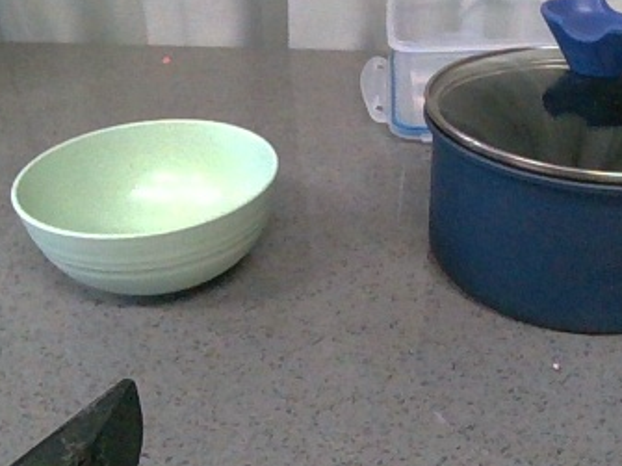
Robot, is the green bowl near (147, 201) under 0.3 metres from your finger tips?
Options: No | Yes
No
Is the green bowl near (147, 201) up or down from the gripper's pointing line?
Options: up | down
down
